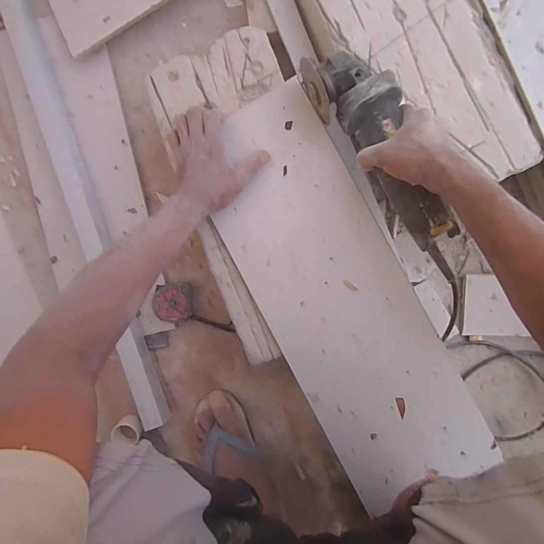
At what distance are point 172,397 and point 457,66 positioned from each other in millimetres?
674

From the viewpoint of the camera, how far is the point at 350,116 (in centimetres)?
41.8

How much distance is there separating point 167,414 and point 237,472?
0.155 metres

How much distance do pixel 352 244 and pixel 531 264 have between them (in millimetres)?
206

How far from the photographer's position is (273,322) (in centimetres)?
48.9

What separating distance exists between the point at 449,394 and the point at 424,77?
1.419 ft

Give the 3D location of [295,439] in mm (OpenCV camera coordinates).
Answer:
(41, 291, 596)

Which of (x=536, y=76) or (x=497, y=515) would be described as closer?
(x=497, y=515)

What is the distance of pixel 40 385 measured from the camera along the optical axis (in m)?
0.242

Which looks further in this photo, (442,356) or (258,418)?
(258,418)

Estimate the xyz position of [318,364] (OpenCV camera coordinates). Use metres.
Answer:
(0.065, 0.130, 0.483)

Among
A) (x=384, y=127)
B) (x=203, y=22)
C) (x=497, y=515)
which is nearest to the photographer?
(x=497, y=515)

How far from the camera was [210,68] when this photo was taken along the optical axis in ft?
1.632

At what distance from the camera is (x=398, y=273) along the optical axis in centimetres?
46.3

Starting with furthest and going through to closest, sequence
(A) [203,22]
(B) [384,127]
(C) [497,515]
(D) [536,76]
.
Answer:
1. (A) [203,22]
2. (D) [536,76]
3. (B) [384,127]
4. (C) [497,515]

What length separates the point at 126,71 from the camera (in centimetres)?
60.4

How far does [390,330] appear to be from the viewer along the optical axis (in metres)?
0.469

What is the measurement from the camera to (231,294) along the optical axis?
0.501 m

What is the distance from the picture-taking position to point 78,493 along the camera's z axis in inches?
7.84

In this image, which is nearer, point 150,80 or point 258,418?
point 150,80

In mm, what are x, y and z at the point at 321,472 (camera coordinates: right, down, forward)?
(85, 346, 590)

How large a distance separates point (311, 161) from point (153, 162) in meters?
0.305
